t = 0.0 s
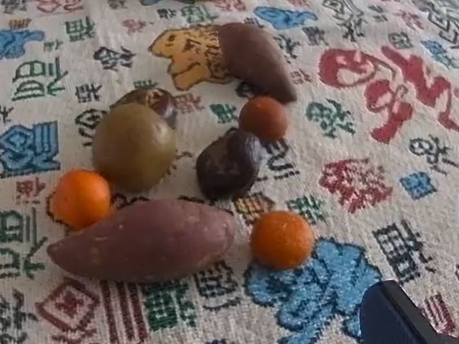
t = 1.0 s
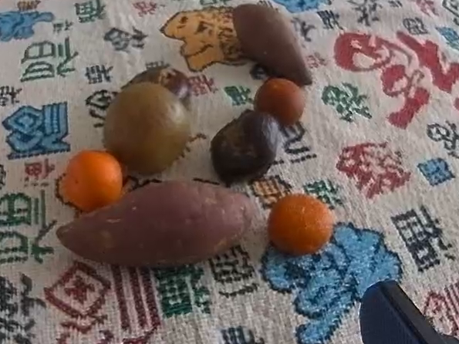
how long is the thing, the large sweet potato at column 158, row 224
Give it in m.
0.096 m

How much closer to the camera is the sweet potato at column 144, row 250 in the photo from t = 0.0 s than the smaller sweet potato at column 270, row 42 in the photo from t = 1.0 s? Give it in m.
0.111 m

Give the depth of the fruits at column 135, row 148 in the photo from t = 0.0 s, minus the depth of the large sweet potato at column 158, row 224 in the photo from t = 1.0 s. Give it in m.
0.049 m

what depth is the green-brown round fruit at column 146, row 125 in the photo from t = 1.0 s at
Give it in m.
0.254 m

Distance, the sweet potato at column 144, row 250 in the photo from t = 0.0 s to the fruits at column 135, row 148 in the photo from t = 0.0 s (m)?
0.063 m

